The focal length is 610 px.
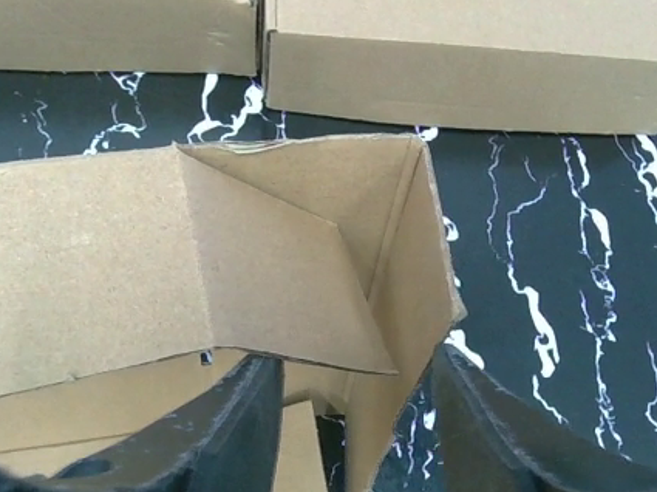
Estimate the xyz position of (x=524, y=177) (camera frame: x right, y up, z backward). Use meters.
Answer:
(0.123, 0.043, -0.374)

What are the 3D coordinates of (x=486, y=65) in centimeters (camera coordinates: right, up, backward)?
(8.8, 10.0, -33.8)

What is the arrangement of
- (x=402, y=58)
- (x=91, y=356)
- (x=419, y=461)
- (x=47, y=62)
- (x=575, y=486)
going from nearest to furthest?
(x=575, y=486) < (x=91, y=356) < (x=419, y=461) < (x=402, y=58) < (x=47, y=62)

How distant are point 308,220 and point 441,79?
0.180 meters

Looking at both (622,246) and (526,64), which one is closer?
(526,64)

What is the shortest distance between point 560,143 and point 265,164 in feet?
0.863

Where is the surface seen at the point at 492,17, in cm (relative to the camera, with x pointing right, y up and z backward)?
(9.1, 12.6, -33.7)

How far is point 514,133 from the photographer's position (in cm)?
38.6

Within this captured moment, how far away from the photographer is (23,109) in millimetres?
350

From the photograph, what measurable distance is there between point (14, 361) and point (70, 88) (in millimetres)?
257

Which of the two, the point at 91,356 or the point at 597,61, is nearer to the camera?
the point at 91,356

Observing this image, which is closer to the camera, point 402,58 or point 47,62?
point 402,58

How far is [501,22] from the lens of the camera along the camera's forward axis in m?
0.336

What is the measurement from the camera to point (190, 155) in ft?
0.615

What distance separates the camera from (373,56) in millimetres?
330

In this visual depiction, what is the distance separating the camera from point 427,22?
1.081 feet

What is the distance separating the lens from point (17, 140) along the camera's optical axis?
34.3cm

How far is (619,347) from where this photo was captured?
33.6 centimetres

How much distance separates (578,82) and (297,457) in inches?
10.37

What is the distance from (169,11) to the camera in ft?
1.072

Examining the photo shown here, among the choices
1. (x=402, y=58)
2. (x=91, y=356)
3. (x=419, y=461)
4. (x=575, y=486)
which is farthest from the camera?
(x=402, y=58)

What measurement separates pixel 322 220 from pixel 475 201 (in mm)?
179

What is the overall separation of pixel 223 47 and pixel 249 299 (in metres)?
0.224
